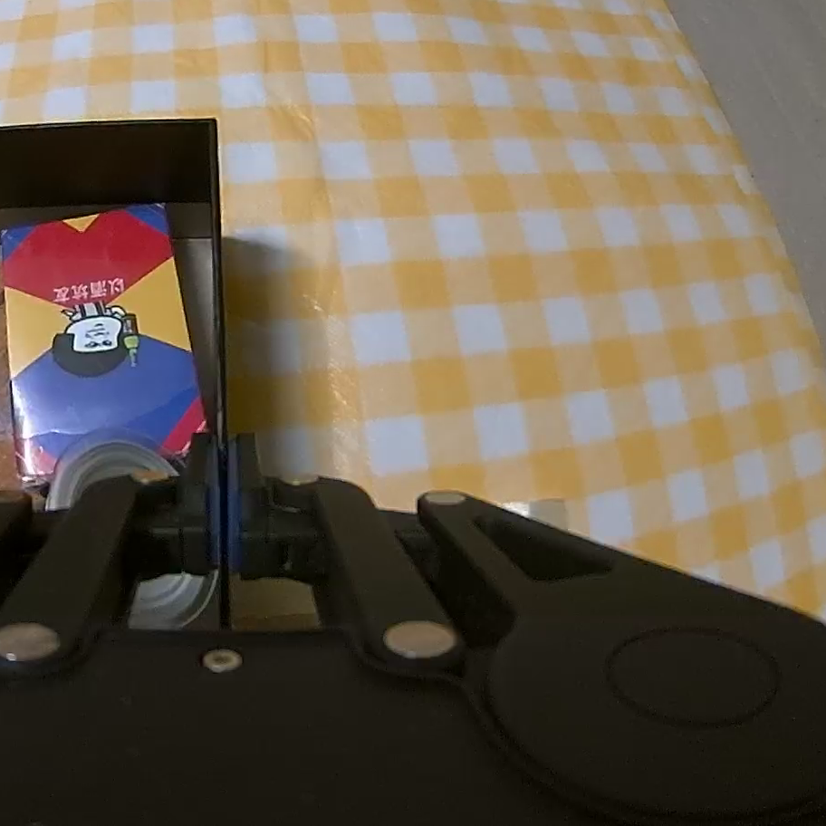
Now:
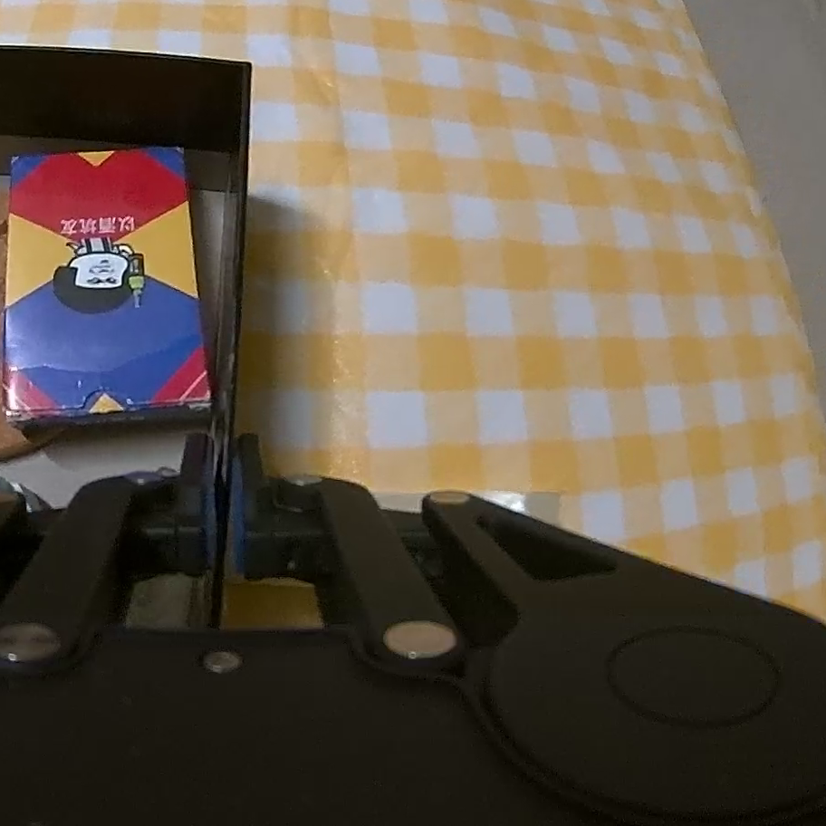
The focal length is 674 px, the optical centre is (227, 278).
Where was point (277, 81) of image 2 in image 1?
[253, 121]
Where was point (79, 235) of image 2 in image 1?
[72, 301]
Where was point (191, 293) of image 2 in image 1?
[185, 347]
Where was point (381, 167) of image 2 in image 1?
[362, 196]
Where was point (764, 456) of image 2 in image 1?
[772, 435]
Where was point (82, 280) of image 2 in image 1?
[80, 345]
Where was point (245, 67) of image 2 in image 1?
[210, 123]
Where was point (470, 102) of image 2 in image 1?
[445, 118]
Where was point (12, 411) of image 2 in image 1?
[26, 476]
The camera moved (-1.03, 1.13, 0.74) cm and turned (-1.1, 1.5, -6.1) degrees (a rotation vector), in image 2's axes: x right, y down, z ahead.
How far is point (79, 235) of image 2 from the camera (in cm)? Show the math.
Same point in image 1: (72, 301)
Lens distortion: small
With the camera's turn undone = (72, 301) rotated by (1.1, -1.5, 6.1) degrees = (52, 271)
Parallax in y = 271 - 235 = 36 px
Pixels from centre = 271 - 278 = -7 px
Depth = (focal length * move down - pixels from centre * move ahead) / parallax = (674 * 1.13 - (-7) * 0.74) / 36 = (761.62 - (-5.18)) / 36 = 766.8 / 36 = 21.3 cm
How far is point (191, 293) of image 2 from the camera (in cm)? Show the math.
Same point in image 1: (185, 347)
Lens distortion: small
With the camera's turn undone = (185, 347) rotated by (1.1, -1.5, 6.1) degrees = (161, 328)
Parallax in y = 328 - 293 = 35 px
Pixels from centre = 328 - 278 = 50 px
Depth = (focal length * move down - pixels from centre * move ahead) / parallax = (674 * 1.13 - 50 * 0.74) / 35 = (761.62 - 37) / 35 = 724.62 / 35 = 20.7 cm
